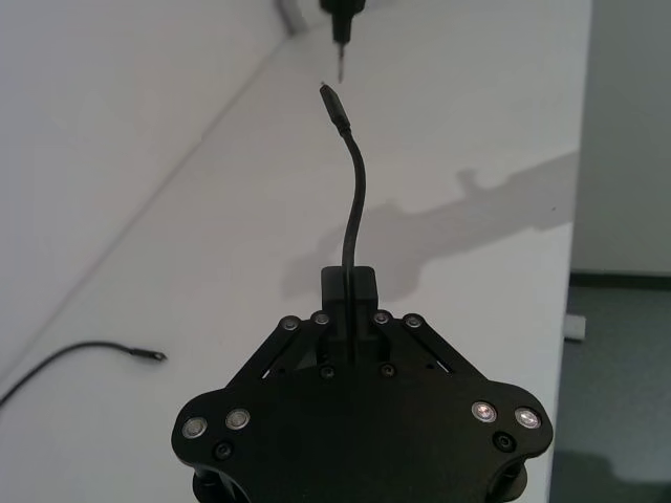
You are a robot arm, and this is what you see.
Operator: distance camera the surface at (259, 36)
Report lengths in millimetres.
Robot: approx. 757 mm
Operator: Does the surface at (604, 319) or the surface at (427, 195) sit farther from the camera?
Robot: the surface at (604, 319)
Operator: Between the surface at (376, 157) and the surface at (571, 348), what's closest to the camera?
Robot: the surface at (376, 157)
